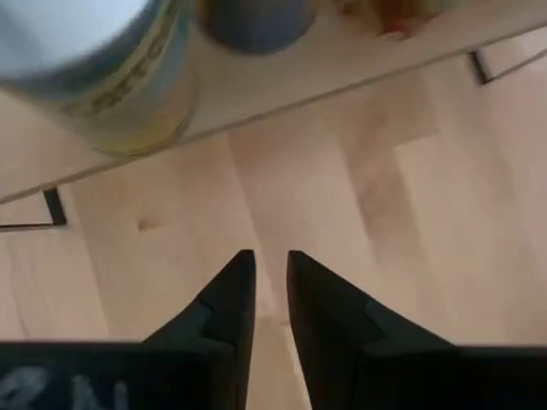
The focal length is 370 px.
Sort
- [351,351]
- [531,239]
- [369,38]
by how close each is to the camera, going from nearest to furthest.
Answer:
[351,351] < [369,38] < [531,239]

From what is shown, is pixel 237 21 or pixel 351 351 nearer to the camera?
pixel 351 351

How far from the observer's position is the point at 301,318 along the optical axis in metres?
0.089

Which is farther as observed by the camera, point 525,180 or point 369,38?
point 525,180

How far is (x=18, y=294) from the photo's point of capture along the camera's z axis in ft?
0.947

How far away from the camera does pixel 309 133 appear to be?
12.96 inches

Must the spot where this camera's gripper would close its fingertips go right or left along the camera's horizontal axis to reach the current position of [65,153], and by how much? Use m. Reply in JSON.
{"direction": "left", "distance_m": 0.098}

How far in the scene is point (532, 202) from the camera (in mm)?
356

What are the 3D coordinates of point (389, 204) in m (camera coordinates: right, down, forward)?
(0.101, -0.001, 0.337)

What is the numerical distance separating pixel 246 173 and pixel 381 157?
0.120m

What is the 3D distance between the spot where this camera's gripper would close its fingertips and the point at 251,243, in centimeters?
21.0

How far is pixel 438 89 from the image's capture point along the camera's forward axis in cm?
34.8

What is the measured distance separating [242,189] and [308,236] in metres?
0.070

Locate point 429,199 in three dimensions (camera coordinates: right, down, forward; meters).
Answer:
(0.137, -0.005, 0.343)

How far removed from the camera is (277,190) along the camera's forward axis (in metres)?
0.323

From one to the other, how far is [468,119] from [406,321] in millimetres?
337

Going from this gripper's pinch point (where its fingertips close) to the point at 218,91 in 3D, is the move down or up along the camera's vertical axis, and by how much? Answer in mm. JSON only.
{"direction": "up", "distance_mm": 73}

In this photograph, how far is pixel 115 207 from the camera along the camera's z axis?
0.303m

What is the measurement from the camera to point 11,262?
28.9cm

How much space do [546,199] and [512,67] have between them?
0.124 m

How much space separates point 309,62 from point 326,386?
0.151m

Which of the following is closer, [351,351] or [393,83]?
[351,351]

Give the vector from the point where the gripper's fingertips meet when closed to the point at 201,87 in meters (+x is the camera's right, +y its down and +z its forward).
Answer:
(-0.034, -0.075, 0.065)

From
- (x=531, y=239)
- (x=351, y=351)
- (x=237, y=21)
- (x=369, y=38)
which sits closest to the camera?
(x=351, y=351)

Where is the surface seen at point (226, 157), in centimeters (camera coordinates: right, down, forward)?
(-4.1, -4.1, 31.8)

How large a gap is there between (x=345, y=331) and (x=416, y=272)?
0.979 feet

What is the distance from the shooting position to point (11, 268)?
28.9cm
